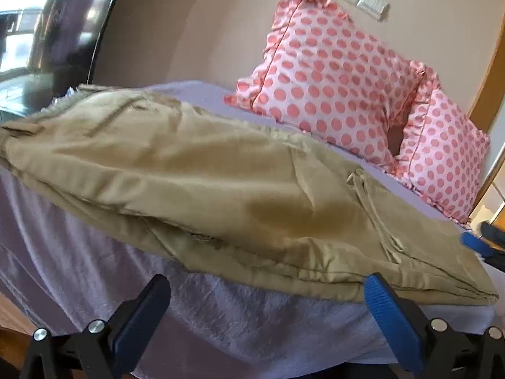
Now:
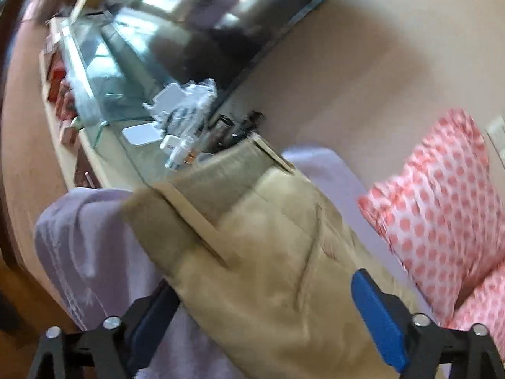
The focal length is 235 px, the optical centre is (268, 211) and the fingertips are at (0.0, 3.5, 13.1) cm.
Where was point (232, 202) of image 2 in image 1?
[54, 116]
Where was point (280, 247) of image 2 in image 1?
[83, 117]
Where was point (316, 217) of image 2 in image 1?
[127, 98]
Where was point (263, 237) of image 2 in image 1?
[70, 118]
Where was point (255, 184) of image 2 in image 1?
[75, 104]
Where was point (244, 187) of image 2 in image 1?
[65, 108]
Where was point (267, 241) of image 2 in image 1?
[73, 118]
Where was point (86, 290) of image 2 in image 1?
[8, 256]
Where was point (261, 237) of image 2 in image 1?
[68, 118]
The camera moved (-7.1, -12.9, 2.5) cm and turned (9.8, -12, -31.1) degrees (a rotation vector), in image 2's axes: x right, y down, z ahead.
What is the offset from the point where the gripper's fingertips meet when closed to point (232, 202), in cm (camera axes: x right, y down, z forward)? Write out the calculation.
Match in image 1: (54, 116)
Lens distortion: too large to triangulate
Depth by eye ≈ 15.0 cm
Right of the camera = (x - centre x) · depth / focal length = (232 - 268) · 15.0 / 235 = -2.3 cm
Down from the camera = (y - centre y) · depth / focal length = (202 - 211) · 15.0 / 235 = -0.6 cm
From the fingertips = (right, down, depth) - fingertips = (-2.3, -0.6, 15.0) - (0.0, 3.5, 13.1) = (-2.3, -4.1, 1.9) cm
Is that point where the fingertips would close? no
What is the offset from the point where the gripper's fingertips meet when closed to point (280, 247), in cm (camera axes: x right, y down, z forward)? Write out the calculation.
Match in image 1: (83, 117)
Lens distortion: too large to triangulate
Depth by eye ≈ 14.6 cm
Right of the camera = (x - centre x) · depth / focal length = (280 - 268) · 14.6 / 235 = 0.7 cm
Down from the camera = (y - centre y) · depth / focal length = (247 - 211) · 14.6 / 235 = 2.2 cm
From the fingertips = (right, down, depth) - fingertips = (0.7, 2.2, 14.6) - (0.0, 3.5, 13.1) = (0.7, -1.3, 1.5) cm
Is that point where the fingertips would close? no
